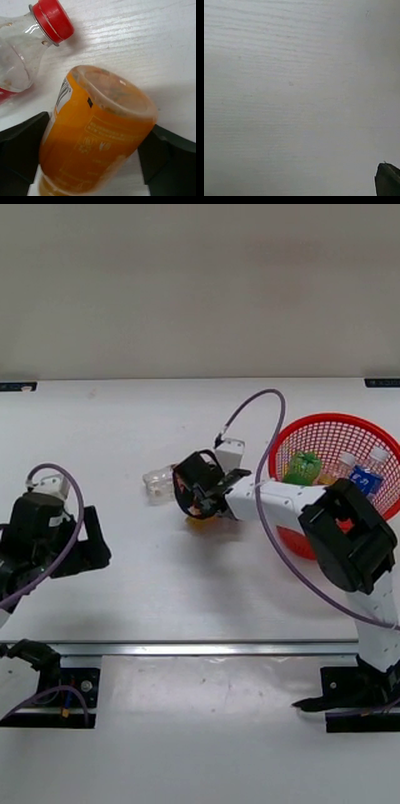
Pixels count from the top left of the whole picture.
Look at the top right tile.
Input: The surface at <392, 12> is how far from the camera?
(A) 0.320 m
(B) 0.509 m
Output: A
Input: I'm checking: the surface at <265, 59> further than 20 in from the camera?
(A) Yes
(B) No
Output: B
